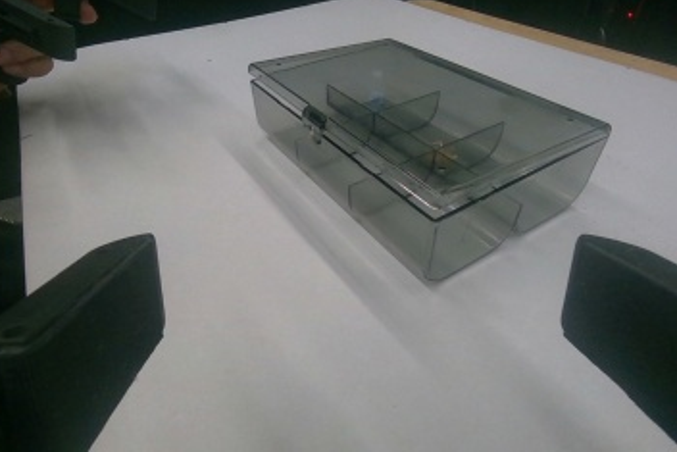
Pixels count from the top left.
Question: Does the box at x=451, y=158 measure less than 3.5 inches from side to side? Return a boolean.
Answer: False

Question: Which has the larger depth value, the lid at x=437, y=127 or the box at x=451, y=158?
Answer: The lid.

